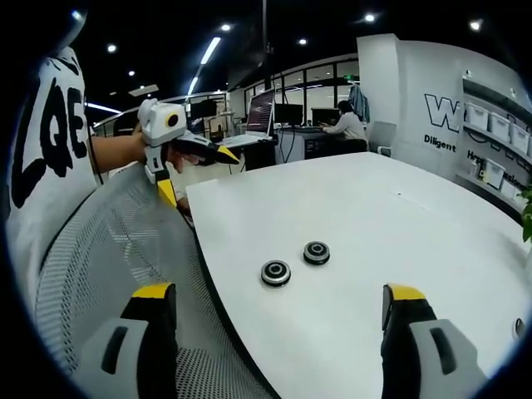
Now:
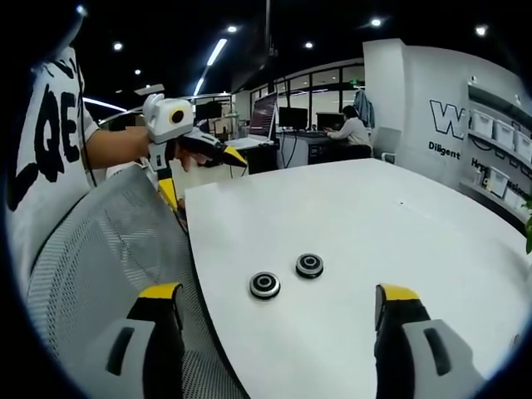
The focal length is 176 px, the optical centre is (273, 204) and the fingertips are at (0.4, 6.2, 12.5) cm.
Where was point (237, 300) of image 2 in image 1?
[249, 289]
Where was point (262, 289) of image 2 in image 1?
[273, 276]
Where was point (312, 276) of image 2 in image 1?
[319, 262]
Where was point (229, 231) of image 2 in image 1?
[235, 224]
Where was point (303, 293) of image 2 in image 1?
[312, 280]
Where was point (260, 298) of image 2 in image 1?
[272, 285]
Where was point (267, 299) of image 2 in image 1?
[279, 286]
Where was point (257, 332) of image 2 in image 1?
[271, 318]
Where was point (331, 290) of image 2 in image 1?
[338, 275]
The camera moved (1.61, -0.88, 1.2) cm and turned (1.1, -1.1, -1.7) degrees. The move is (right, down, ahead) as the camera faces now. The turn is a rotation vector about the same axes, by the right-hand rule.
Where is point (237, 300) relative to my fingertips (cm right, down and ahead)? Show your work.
In image 1: (249, 289)
Lens distortion: too large to triangulate
Depth by eye ≈ 21.8 cm
Right of the camera ≈ -5.1 cm
Down from the camera ≈ 13.5 cm
From the fingertips = (right, down, depth) − fingertips = (-5.1, 13.5, 21.8) − (0.4, 6.2, 12.5) = (-5.5, 7.3, 9.3) cm
If I closed now, would that point be between the fingertips? no
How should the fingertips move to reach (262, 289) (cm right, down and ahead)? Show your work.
In image 1: (273, 276)
Lens distortion: too large to triangulate
Depth by eye ≈ 21.7 cm
Right of the camera ≈ -1.5 cm
Down from the camera ≈ 11.4 cm
From the fingertips = (right, down, depth) − fingertips = (-1.5, 11.4, 21.7) − (0.4, 6.2, 12.5) = (-1.9, 5.2, 9.2) cm
If I closed now, would that point be between the fingertips? no
